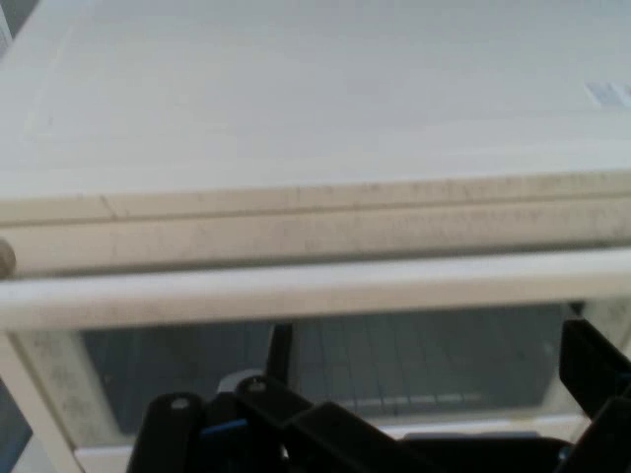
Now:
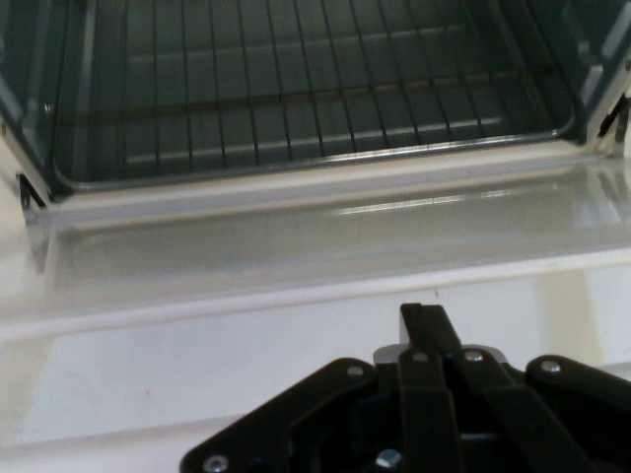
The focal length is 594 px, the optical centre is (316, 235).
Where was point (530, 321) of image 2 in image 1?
out of view
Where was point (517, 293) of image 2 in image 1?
out of view
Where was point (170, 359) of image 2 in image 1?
out of view
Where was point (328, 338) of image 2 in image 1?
out of view
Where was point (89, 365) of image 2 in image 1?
out of view
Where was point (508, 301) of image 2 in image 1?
out of view
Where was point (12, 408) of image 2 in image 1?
out of view
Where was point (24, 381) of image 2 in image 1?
out of view
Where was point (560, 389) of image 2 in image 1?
on the gripper
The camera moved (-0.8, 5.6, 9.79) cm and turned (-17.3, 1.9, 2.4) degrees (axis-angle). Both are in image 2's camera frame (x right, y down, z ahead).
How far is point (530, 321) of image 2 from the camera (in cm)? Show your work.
Same point in image 1: out of view, so can't triangulate
Estimated depth ~ 39.3 cm
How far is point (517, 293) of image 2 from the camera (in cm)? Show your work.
Same point in image 1: out of view, so can't triangulate
Estimated depth ~ 40.2 cm
